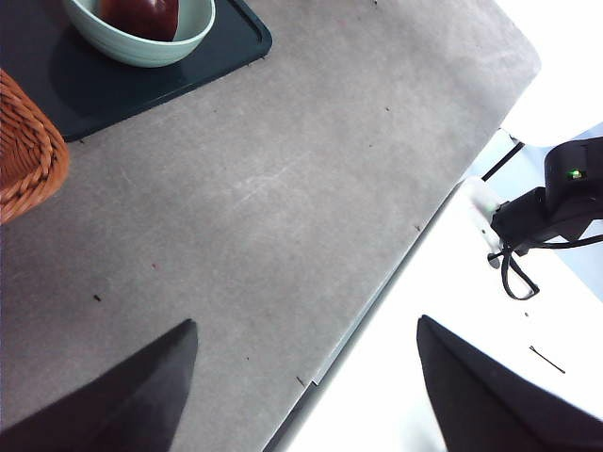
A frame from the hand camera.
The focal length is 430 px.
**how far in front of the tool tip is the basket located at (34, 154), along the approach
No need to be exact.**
~0.14 m

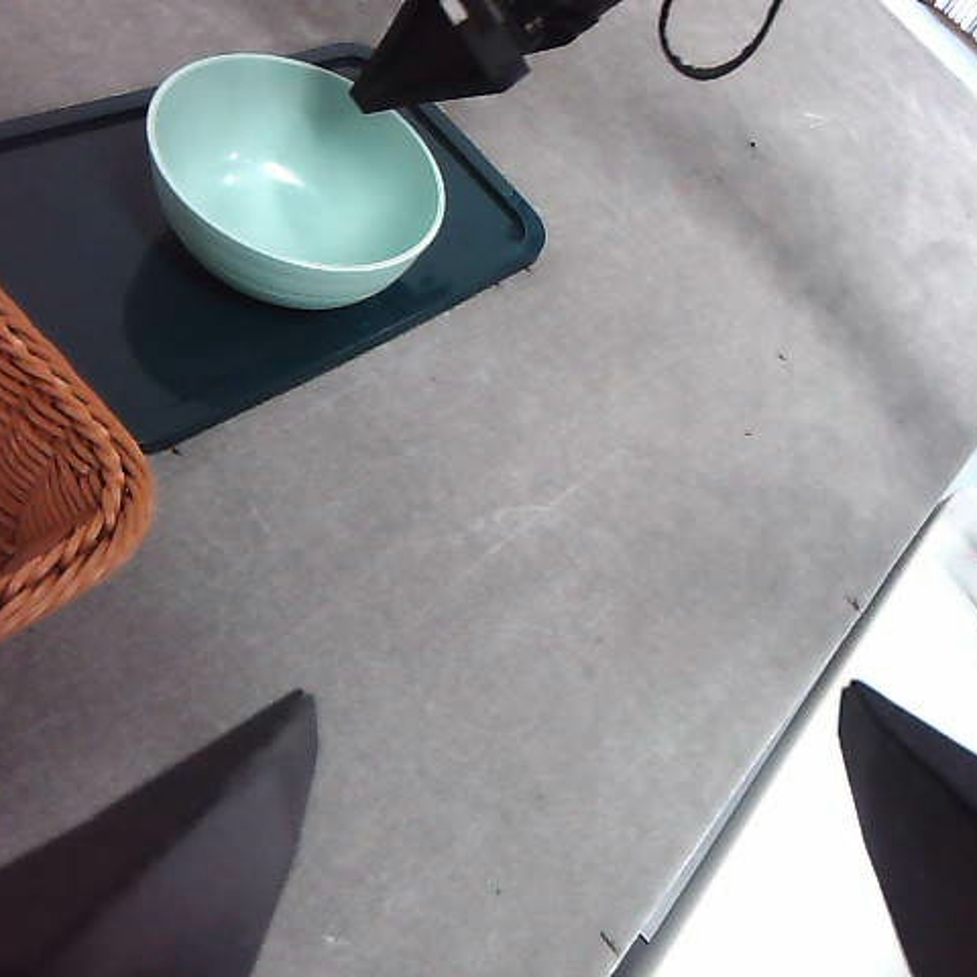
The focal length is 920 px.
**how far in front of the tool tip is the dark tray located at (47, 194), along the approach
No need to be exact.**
~0.30 m

